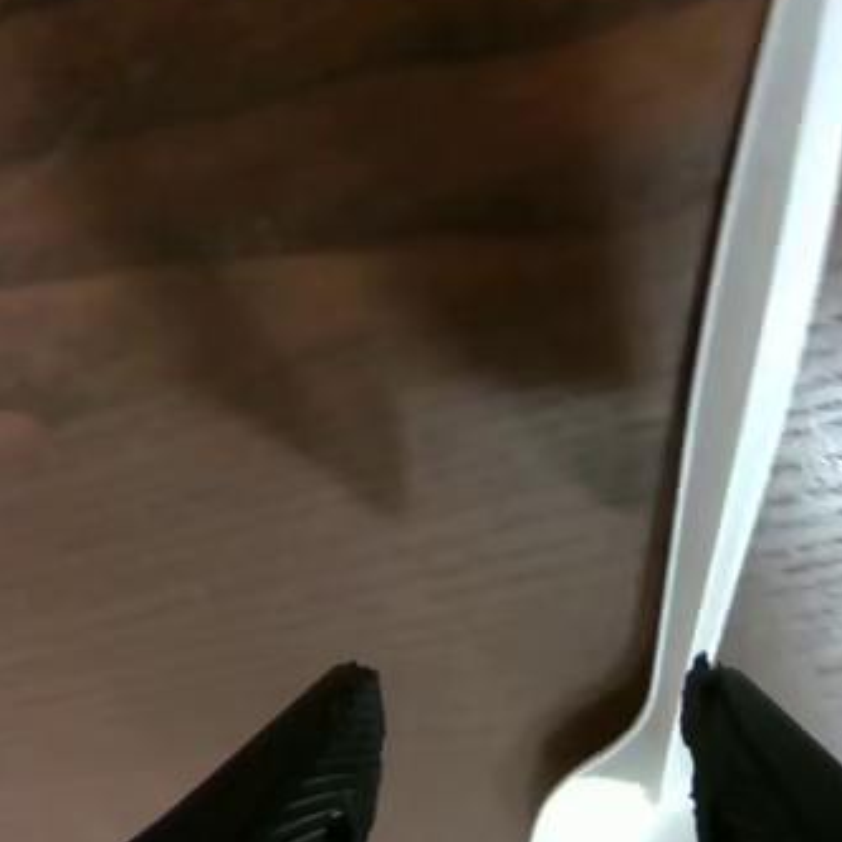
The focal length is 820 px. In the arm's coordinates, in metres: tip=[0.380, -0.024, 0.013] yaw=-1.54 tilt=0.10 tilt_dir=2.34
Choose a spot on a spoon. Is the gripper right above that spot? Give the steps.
Spoon: at (615, 812)
Where the gripper would land: (530, 571)
Offset right in the picture ≈ 0.015 m
Offset up in the picture ≈ -0.051 m
Picture right, in the arm's axes = (cos(yaw), sin(yaw)) = (cos(-1.54), sin(-1.54)) = (0.031, -1.000)
Picture up, in the arm's axes = (-sin(yaw), cos(yaw)) = (1.000, 0.031)
Move = offset right × picture right + offset up × picture up = 0.015 × (0.031, -1.000) + (-0.051) × (1.000, 0.031) = (-0.051, -0.017) m
Target = tip + move = (0.380, -0.024) + (-0.051, -0.017) = (0.329, -0.041) m
Length of the move = √((-0.051)² + (-0.017)²) = 0.054 m
Lined up (within 0.02 m)? 0.054 ≥ 0.02, so no
